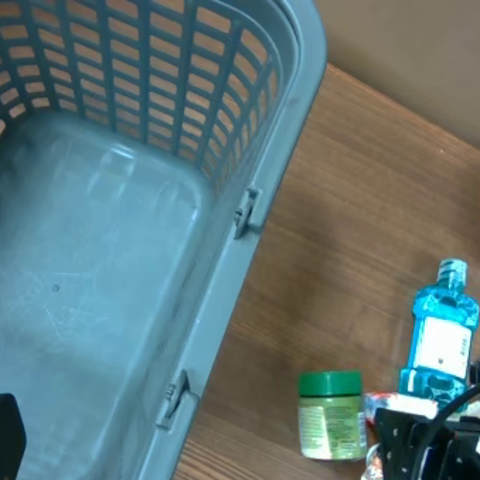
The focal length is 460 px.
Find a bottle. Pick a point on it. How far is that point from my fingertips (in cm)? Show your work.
Where the fingertips would meet: pixel (252, 418), depth: about 9.5 cm
Bottle: pixel (445, 309), depth: about 52.4 cm
Forward = object depth - fingertip depth = 52.4 - 9.5 = 42.9 cm
Right of the fingertips: about 21.5 cm
Down from the fingertips: about 2.7 cm
Distance = sqrt(forward^2 + right^2 + down^2) = sqrt(42.9^2 + 21.5^2 + 2.7^2) = 48.1 cm
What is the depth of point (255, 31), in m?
0.312
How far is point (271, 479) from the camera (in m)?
0.476
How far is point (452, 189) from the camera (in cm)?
60.9
